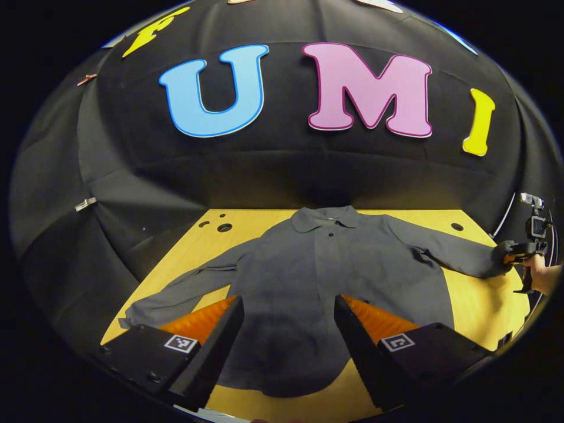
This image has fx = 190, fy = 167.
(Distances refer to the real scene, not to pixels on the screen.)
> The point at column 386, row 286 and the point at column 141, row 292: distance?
609mm or so.
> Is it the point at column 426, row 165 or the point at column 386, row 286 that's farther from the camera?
Farther: the point at column 426, row 165
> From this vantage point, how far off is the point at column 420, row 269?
Approximately 333mm.
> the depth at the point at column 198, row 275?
I'd say 403mm.
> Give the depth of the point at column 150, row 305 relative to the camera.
About 298mm from the camera.
